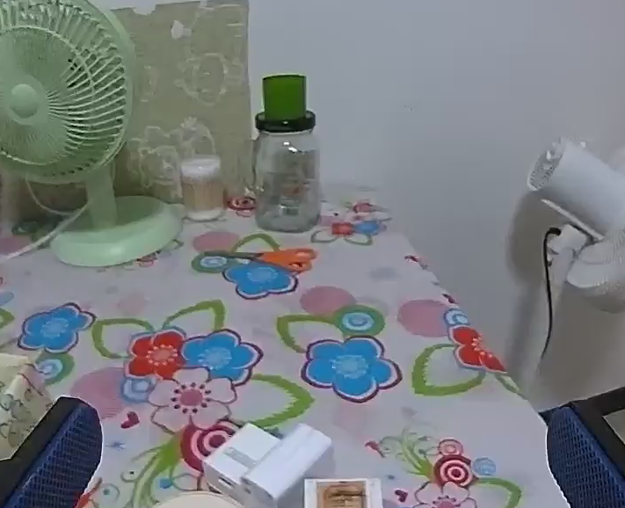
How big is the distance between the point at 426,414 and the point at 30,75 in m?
0.468

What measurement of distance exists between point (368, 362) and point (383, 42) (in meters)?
0.484

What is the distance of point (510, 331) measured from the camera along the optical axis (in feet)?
3.371

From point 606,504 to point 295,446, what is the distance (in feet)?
0.811

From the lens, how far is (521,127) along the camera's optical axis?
0.828 m

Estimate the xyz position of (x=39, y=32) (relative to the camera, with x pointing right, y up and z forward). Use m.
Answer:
(-0.262, 0.211, 0.440)

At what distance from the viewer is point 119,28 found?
1.529ft

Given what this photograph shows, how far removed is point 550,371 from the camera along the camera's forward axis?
1.120m

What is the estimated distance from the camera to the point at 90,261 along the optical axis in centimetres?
60.3

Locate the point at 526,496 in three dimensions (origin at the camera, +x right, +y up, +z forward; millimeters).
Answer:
(140, -160, 312)

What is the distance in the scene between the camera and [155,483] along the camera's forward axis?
332mm

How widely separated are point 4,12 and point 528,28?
0.728m

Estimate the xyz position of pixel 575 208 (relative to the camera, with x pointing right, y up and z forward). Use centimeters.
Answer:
(37.9, 6.5, 71.7)

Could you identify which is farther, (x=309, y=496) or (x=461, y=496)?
(x=461, y=496)

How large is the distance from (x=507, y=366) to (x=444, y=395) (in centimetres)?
74.7

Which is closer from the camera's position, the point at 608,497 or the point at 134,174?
the point at 608,497

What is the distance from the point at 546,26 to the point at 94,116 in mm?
682

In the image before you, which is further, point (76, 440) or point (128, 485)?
point (128, 485)

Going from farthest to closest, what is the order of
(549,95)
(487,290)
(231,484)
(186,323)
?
(487,290) > (549,95) > (186,323) > (231,484)

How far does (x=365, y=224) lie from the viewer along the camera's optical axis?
27.19 inches

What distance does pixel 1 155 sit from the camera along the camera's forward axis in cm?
51.0

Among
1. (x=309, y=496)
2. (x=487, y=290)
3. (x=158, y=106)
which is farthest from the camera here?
(x=487, y=290)

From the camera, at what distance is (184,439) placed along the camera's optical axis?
36.9 centimetres
